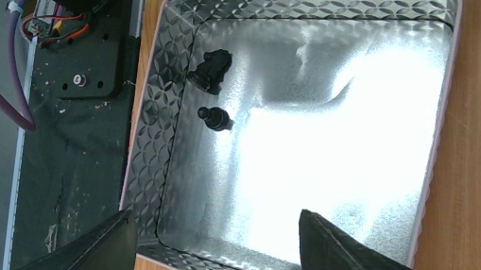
Looking at the image, does the silver tray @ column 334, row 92 sit to the right of the end effector? (Y/N)
Y
distance camera the silver tray
25.2 cm
